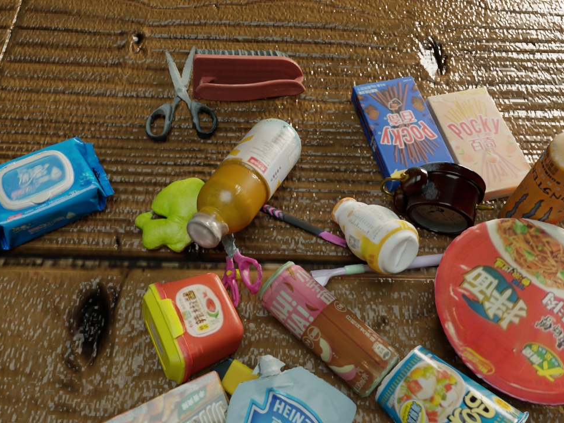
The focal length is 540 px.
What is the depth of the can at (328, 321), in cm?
54.8
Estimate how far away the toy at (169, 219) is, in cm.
62.7
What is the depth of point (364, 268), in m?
0.59
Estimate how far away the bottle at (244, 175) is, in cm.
60.3
